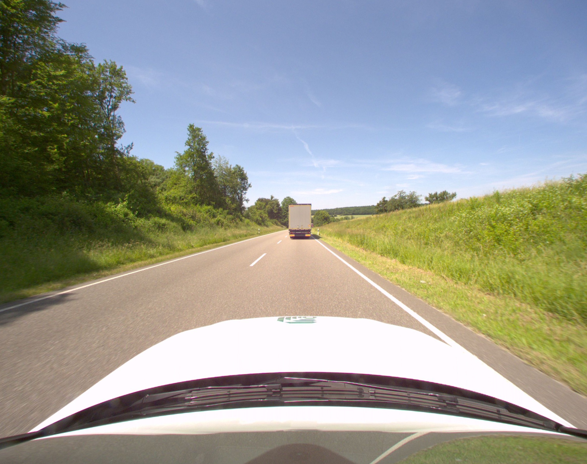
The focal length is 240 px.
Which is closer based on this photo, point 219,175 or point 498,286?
point 498,286

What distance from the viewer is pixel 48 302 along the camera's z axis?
5.06 meters

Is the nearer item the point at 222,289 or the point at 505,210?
the point at 222,289

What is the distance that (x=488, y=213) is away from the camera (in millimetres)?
9982

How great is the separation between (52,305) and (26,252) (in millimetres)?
6075

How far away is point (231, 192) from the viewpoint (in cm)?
6269

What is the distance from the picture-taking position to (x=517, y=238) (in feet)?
24.9

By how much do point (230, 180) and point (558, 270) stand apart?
63.4 meters

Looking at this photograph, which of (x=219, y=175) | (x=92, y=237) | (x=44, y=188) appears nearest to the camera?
(x=92, y=237)

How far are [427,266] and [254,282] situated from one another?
18.7 ft

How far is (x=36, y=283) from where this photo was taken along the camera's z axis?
7244 millimetres

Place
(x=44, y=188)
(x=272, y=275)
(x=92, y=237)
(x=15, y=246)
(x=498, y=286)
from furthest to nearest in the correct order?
1. (x=44, y=188)
2. (x=92, y=237)
3. (x=15, y=246)
4. (x=272, y=275)
5. (x=498, y=286)

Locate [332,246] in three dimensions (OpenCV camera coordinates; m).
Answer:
(2.79, 1.02, 17.48)

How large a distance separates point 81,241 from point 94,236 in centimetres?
266

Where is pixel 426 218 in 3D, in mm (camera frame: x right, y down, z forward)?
(9061, -886, 16499)

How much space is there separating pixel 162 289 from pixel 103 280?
2.48 meters

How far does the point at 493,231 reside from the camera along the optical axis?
9.02 metres

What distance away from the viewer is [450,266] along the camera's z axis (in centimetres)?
709

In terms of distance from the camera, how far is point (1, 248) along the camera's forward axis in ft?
27.7

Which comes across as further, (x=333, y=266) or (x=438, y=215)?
(x=438, y=215)

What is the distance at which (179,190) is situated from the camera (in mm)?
42759

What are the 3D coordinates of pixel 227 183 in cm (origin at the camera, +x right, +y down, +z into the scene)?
(-1682, -1235, 6156)

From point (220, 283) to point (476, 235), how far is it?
981 centimetres
